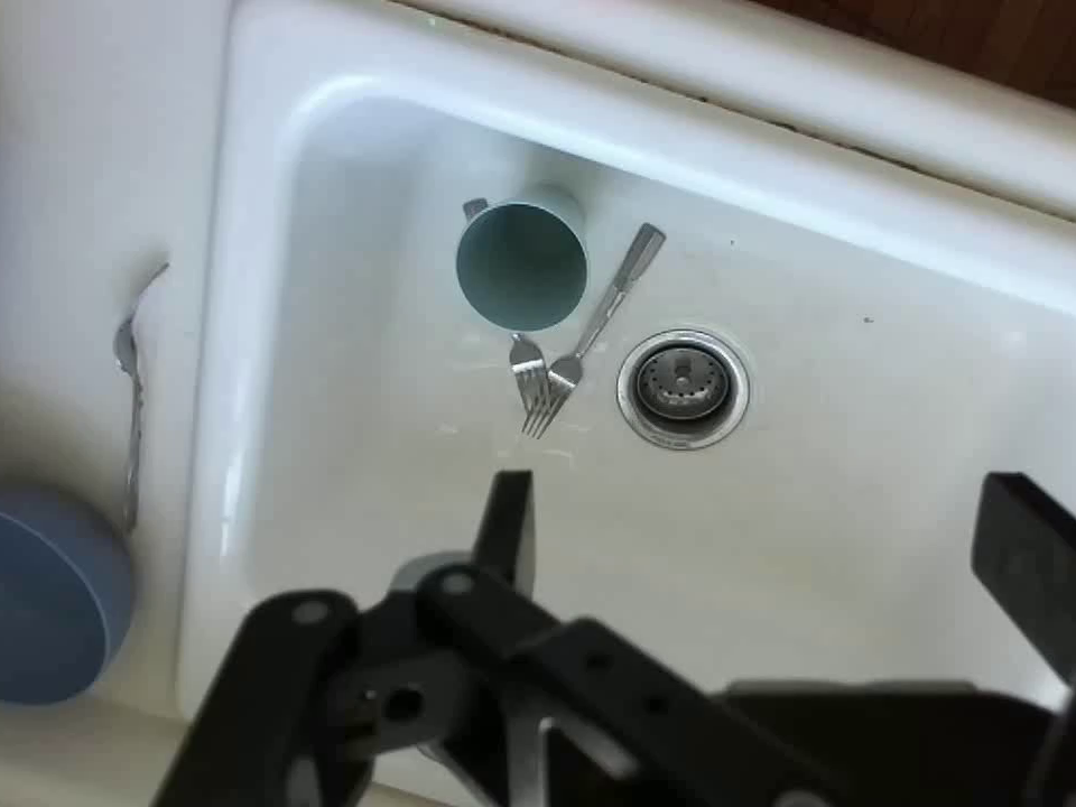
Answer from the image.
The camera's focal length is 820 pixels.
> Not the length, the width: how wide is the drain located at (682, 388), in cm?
8.6 cm.
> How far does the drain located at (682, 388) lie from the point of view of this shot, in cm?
55.1 cm.
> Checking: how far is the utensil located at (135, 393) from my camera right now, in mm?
546 mm.
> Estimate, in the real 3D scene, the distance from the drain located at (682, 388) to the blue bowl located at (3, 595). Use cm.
52.9 cm.
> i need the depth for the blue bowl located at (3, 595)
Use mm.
617 mm.
